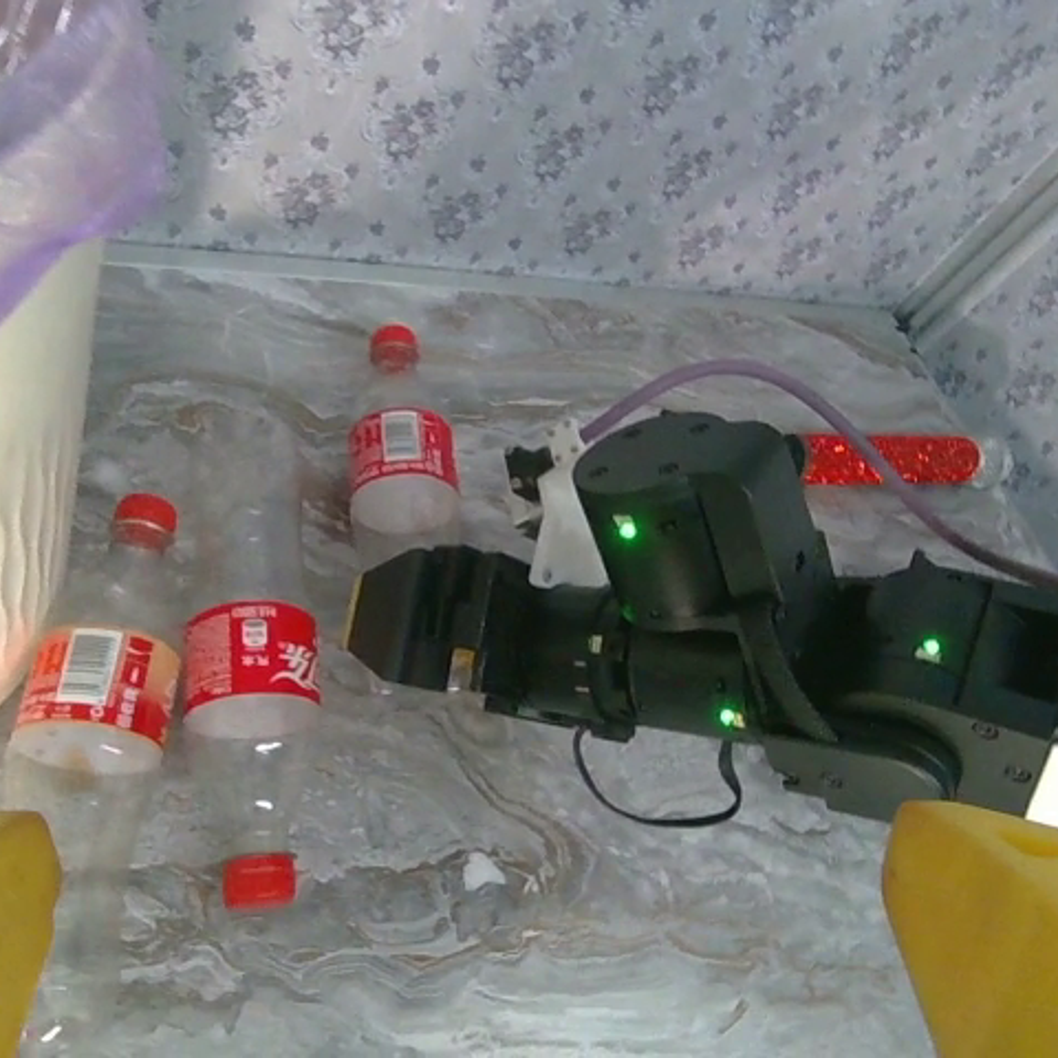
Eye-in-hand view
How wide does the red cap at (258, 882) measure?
1 inch
